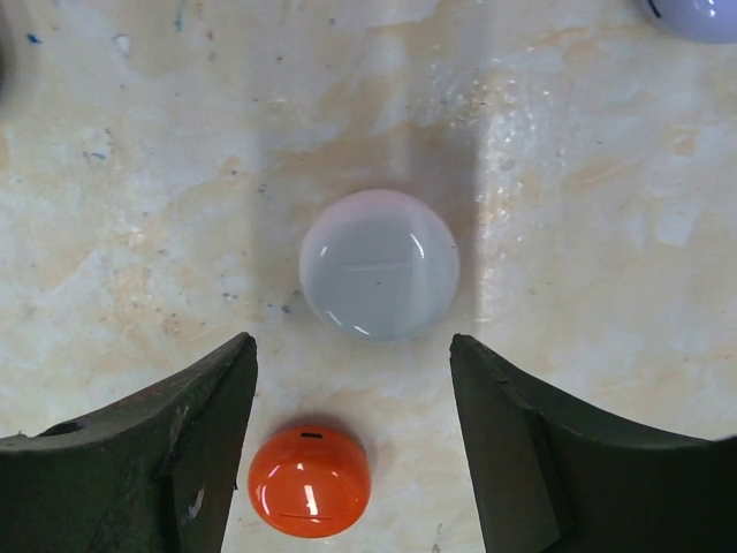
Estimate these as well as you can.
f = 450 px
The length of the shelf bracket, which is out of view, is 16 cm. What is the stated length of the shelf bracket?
The stated length of the shelf bracket is 16 cm.
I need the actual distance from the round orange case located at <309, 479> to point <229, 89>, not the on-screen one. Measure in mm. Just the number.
138
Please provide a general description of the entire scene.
The photo looks down on a cream and tan mottled surface bearing several glossy, rounded objects. A pale whitish one lies near the centre, an orange-red one lies below it, and part of a lavender one is visible in the upper right corner. Two dark gripper fingers extend into view from the lower left and lower right.
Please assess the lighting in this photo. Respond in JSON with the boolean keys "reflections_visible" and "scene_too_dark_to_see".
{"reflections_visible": true, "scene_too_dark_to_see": false}
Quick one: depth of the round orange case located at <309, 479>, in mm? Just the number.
169
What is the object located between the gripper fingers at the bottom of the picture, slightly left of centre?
A glossy, rounded orange-red case
